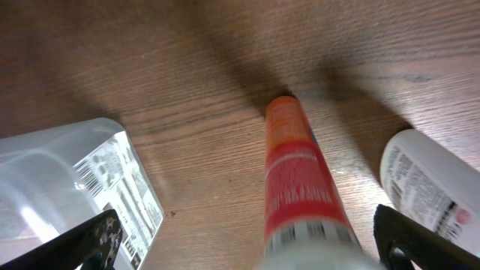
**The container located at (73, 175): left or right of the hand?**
left

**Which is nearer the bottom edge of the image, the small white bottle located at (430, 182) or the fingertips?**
the fingertips

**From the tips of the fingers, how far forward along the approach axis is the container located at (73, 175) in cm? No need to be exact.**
4

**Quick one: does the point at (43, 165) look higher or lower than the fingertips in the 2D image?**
higher

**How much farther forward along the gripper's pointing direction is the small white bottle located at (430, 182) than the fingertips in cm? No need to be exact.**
4

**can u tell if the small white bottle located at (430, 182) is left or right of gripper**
right

